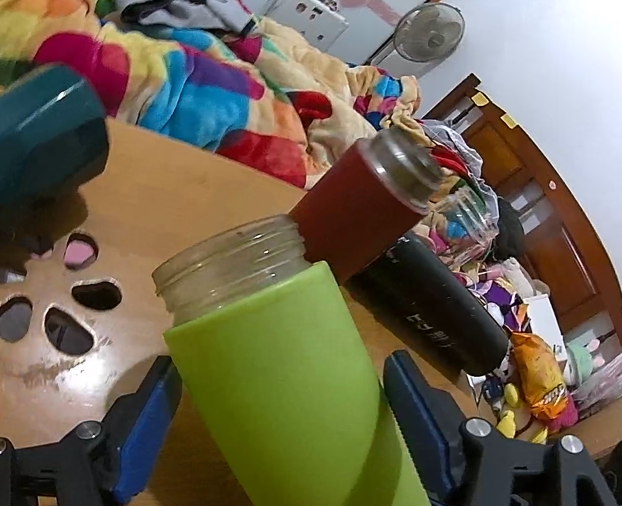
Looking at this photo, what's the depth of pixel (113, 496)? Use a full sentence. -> The z-distance from the camera to pixel (113, 496) is 53 mm.
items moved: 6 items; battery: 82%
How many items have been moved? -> 6 items
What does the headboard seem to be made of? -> It seems to be made of brown wood.
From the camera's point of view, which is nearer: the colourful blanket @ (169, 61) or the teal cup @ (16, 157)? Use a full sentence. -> Comparing the colourful blanket @ (169, 61) and the teal cup @ (16, 157), the smaller distance from the camera belongs to the teal cup.
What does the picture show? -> A gripper is around a lime green open-topped container on a wooden surface, with other bottle-like containers nearby and a colourful blanket and a fan behind.
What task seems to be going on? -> The gripper seems to be picking up or placing the lime green container.
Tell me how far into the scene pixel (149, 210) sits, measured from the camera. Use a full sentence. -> Measured from the camera, pixel (149, 210) is 208 mm away.
